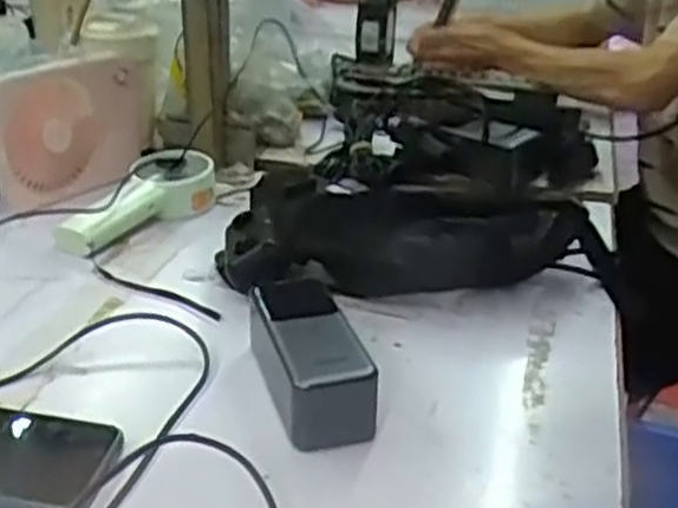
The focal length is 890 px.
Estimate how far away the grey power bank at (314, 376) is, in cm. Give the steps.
Endpoints: (281, 281), (350, 445)
Real size ≈ 11.5 cm
Size in pixels = √((350 - 281)² + (445 - 281)²) = 178 px
Distance from the camera = focal length × real size / size in pixels = 890 × 11.5 / 178 = 57.5 cm
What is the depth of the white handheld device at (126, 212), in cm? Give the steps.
Endpoints: (53, 233), (215, 173)
Real size ≈ 15.9 cm
Size in pixels = √((215 - 53)² + (233 - 173)²) = 173 px
Distance from the camera = focal length × real size / size in pixels = 890 × 15.9 / 173 = 81.8 cm
